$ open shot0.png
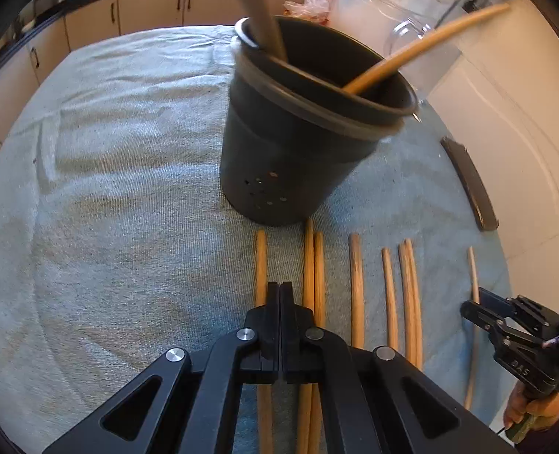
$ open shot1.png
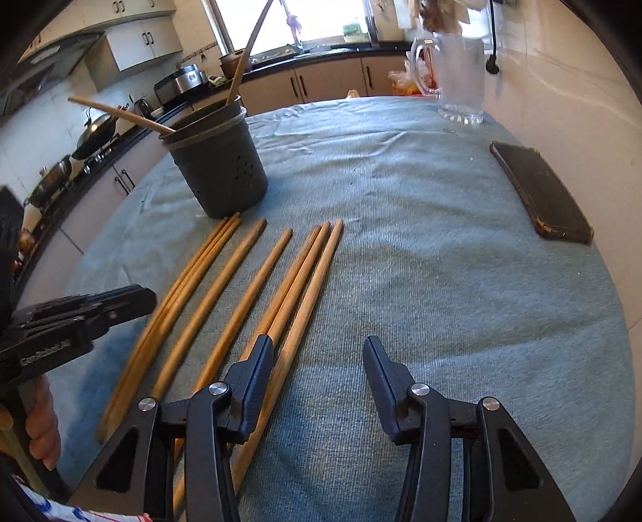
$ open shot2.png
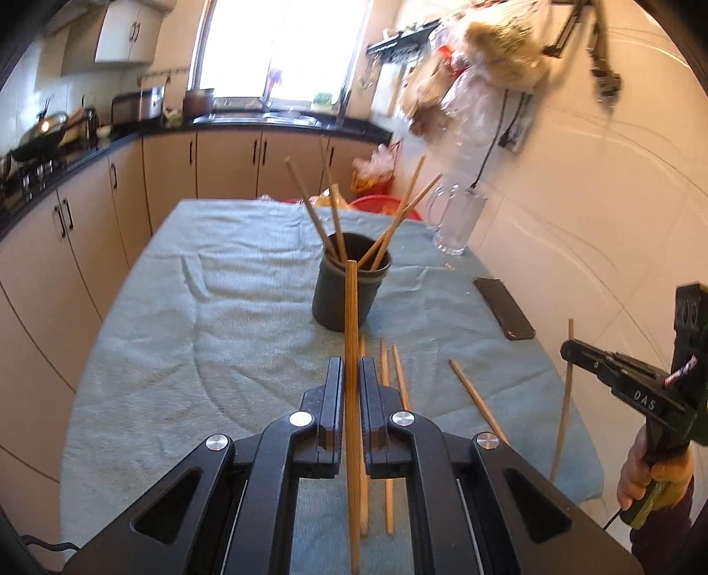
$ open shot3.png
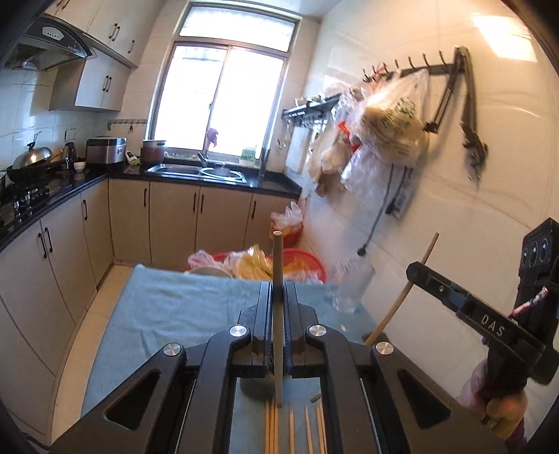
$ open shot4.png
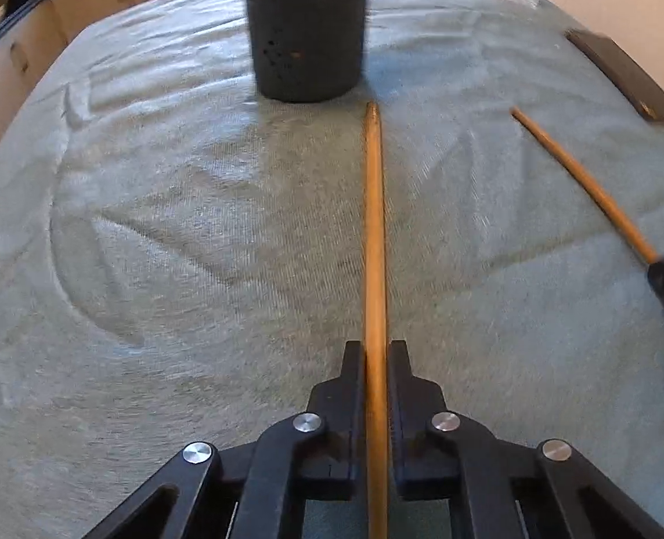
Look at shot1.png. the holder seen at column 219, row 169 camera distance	18.4 cm.
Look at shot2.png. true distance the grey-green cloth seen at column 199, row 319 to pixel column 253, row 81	195.8 cm.
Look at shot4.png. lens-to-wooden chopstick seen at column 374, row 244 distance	14.7 cm.
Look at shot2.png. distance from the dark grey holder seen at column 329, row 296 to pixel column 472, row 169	72.5 cm.
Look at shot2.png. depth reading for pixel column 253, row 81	139.5 cm.
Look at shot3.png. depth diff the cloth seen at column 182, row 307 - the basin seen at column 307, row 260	-60.5 cm.
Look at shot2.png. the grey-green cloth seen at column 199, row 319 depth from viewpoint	29.8 cm.
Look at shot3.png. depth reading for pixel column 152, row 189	126.1 cm.
